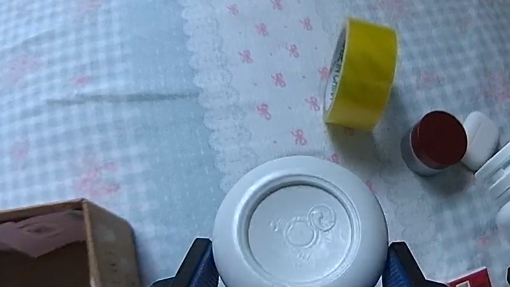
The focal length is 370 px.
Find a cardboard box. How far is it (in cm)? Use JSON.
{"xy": [107, 245], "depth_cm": 21.9}
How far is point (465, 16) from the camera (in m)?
0.41
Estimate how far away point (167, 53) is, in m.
0.34
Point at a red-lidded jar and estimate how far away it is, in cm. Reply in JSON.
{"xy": [433, 143], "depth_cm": 31.5}
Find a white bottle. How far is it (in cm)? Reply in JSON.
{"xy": [301, 247], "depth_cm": 9.7}
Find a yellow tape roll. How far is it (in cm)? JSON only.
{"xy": [363, 81], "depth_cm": 27.7}
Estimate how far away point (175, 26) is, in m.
0.35
